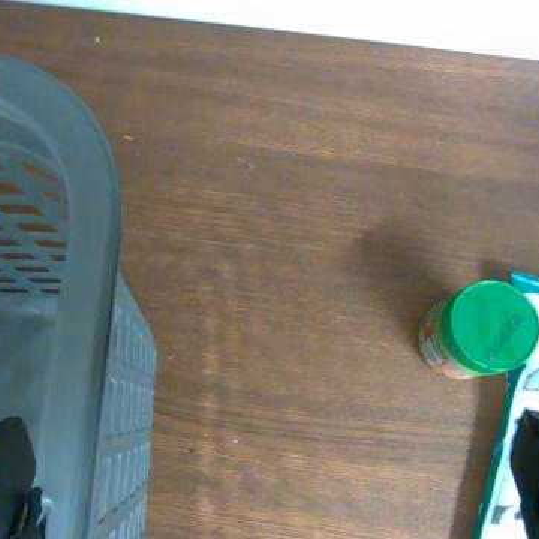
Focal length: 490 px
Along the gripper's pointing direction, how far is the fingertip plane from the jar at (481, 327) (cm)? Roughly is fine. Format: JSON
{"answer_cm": 23}
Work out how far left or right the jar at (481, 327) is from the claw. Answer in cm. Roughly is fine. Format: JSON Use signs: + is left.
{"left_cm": -15}
